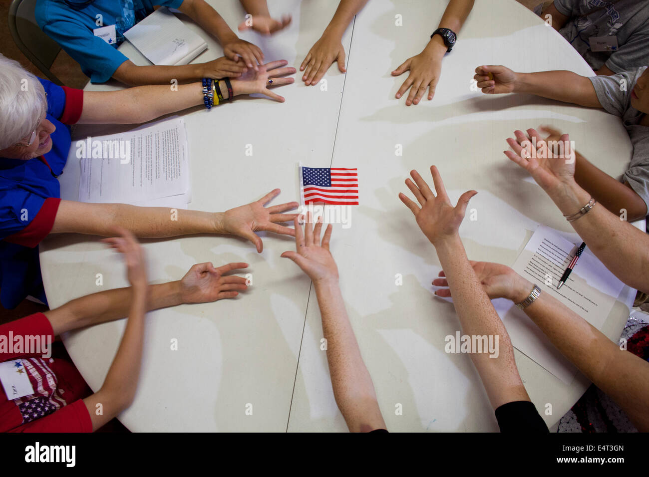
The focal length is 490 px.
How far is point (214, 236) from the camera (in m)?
1.036
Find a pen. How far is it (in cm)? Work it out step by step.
Location: (571, 265)
Edge pixels: (557, 289), (584, 242)
Span in pixels = √((584 - 557)² + (289 - 242)²) = 54 px
Real span ≈ 11.3 cm
Depth = focal length × real span / span in pixels = 490 × 11.3 / 54 = 102.5 cm
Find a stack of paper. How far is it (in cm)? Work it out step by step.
Location: (138, 166)
Edge pixels: (82, 173), (188, 160)
Span in pixels = √((188 - 82)² + (173 - 160)²) = 107 px
Real span ≈ 24.2 cm
Depth = focal length × real span / span in pixels = 490 × 24.2 / 107 = 110.8 cm
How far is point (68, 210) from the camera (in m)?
0.973
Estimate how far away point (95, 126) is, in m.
1.157
